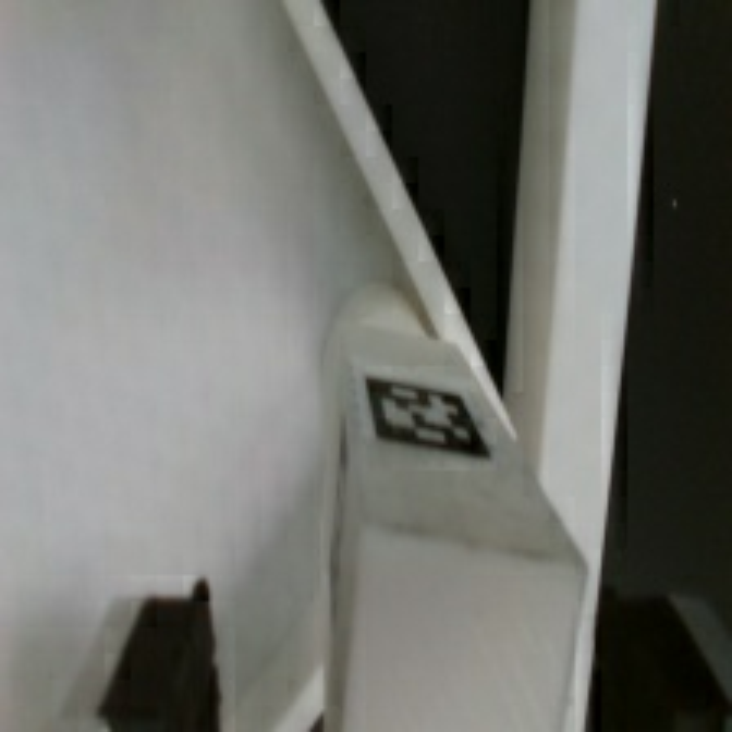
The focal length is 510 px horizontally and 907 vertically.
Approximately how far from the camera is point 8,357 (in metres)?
0.15

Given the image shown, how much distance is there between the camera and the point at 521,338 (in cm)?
15.5

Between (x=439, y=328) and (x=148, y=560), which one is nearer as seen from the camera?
(x=439, y=328)

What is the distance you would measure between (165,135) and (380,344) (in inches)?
2.90

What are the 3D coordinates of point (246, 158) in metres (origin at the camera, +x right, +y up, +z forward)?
(-0.036, 0.033, 0.148)

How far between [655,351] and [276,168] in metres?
0.13

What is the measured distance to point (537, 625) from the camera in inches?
2.75

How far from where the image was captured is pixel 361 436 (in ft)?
0.28

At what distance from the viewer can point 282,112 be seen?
14.7cm

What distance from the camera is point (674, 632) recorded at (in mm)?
75

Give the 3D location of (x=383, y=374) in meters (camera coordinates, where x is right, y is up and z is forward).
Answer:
(0.003, -0.002, 0.108)

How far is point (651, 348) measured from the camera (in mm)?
174

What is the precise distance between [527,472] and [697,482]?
0.13 metres

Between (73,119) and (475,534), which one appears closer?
(475,534)

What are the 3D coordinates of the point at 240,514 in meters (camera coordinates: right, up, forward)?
(-0.041, -0.027, 0.163)

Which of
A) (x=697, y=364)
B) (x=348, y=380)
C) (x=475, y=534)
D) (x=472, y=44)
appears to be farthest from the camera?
(x=697, y=364)

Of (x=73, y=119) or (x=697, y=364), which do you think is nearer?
(x=73, y=119)

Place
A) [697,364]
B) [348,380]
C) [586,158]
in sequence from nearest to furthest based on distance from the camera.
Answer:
[348,380] < [586,158] < [697,364]

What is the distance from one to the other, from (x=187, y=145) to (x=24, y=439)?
0.07 meters

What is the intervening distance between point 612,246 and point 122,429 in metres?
0.14

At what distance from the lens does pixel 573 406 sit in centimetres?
14.1

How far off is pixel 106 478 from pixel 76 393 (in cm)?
1.7

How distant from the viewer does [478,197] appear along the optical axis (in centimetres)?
16.1
